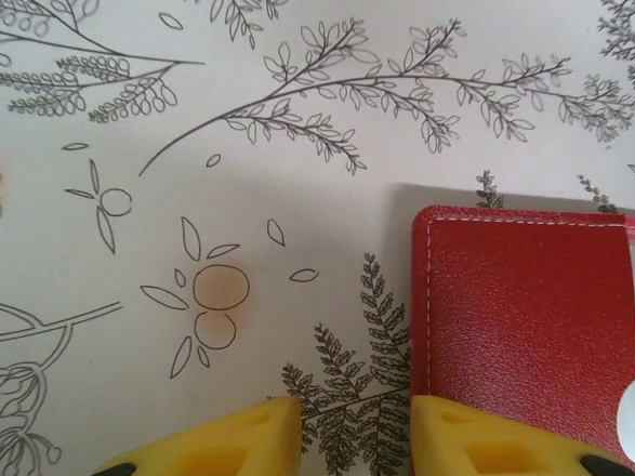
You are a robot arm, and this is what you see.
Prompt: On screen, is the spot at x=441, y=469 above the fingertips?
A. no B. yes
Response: A.

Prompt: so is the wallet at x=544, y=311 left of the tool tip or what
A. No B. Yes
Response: A.

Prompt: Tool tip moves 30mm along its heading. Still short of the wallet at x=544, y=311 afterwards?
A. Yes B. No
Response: B.

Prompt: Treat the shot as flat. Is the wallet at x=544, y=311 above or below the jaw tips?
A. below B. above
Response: B.

